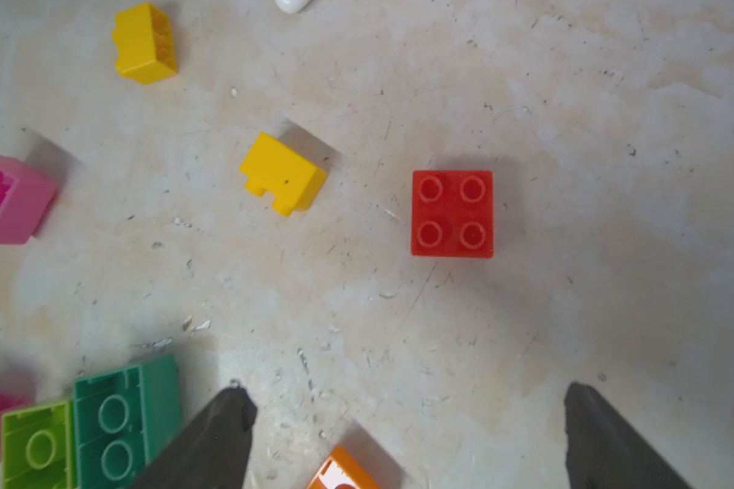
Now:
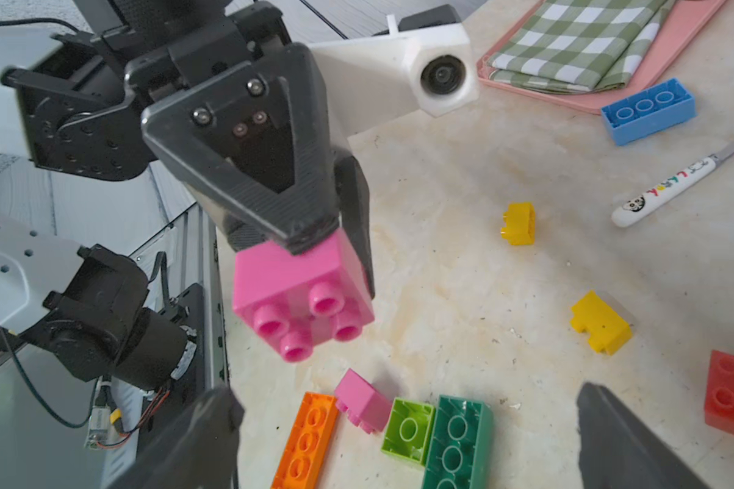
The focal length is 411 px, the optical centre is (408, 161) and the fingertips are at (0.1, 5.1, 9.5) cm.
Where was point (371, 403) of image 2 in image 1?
out of view
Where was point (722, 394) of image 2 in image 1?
[427, 231]
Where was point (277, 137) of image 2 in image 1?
out of view
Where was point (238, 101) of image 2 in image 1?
out of view
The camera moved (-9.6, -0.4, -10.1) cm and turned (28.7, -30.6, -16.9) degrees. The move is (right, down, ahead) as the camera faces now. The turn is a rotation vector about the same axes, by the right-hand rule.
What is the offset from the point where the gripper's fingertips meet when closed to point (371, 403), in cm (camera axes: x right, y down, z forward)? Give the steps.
In image 1: out of view, so can't triangulate
Depth by eye ≈ 28.6 cm
Right of the camera ≈ -2.5 cm
Down from the camera ≈ 15.6 cm
Offset = (right, down, depth) - fingertips = (-2.5, 15.6, 28.6) - (0.1, 5.1, 9.5) = (-2.6, 10.5, 19.1) cm
If I closed now, would that point be between the fingertips? no
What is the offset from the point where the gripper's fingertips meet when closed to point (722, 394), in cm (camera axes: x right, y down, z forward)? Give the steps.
In image 1: (427, 231)
Lens distortion: small
With the camera's turn undone = (427, 231) rotated by (-28.7, 30.6, 16.9) degrees = (647, 584)
Parallax in y = 584 - 394 = 190 px
Pixels from centre = 584 - 161 = 423 px
Depth = (focal length * move down - pixels from centre * move ahead) / parallax = (411 * (-0.4) - 423 * (-10.1)) / 190 = (-164.4 - (-4272.3)) / 190 = 4107.9 / 190 = 21.6 cm
Right of the camera ≈ 16.6 cm
Down from the camera ≈ 11.4 cm
Offset = (right, down, depth) - fingertips = (16.6, 11.4, 21.6) - (0.1, 5.1, 9.5) = (16.5, 6.3, 12.1) cm
If I closed now, would that point be between the fingertips? no
